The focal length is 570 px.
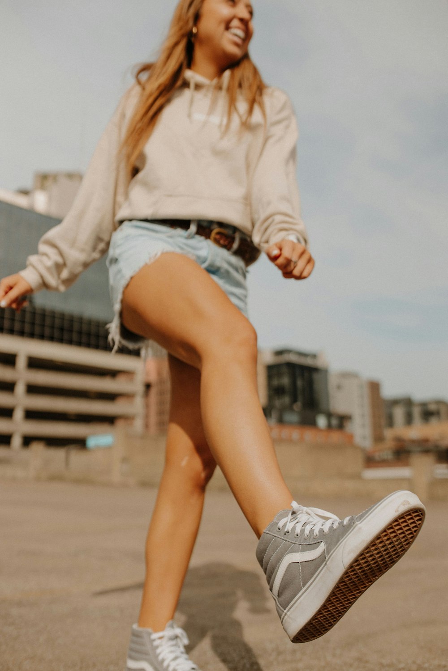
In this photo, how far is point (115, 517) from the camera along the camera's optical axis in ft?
21.4

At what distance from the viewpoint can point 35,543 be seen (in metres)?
4.28

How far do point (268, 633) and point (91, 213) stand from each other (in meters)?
1.55

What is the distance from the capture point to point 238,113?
1.81 meters

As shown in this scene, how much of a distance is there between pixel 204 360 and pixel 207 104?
3.13 feet

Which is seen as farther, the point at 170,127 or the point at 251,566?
the point at 251,566

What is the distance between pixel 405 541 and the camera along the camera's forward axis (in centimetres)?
104

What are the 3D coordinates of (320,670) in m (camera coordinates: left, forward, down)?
(-0.27, 1.60, 0.94)

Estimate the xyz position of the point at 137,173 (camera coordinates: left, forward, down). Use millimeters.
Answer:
(282, 1865, -526)

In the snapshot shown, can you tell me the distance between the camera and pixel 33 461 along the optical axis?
67.7 ft

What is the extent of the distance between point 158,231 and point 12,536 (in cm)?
388

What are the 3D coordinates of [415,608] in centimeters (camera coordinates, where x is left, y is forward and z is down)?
(-79, 238, 113)

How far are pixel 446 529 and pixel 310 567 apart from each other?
554cm

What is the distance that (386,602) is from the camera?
2500 mm

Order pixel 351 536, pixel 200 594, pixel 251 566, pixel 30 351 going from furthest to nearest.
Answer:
pixel 30 351, pixel 251 566, pixel 200 594, pixel 351 536

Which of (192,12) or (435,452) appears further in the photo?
(435,452)

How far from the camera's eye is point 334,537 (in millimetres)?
1023

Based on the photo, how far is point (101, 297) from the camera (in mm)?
67062

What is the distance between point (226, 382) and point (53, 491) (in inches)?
480

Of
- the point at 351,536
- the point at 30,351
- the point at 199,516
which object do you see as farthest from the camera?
the point at 30,351

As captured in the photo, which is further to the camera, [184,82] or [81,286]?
[81,286]

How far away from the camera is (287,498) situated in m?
1.13

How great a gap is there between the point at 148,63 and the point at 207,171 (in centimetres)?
57
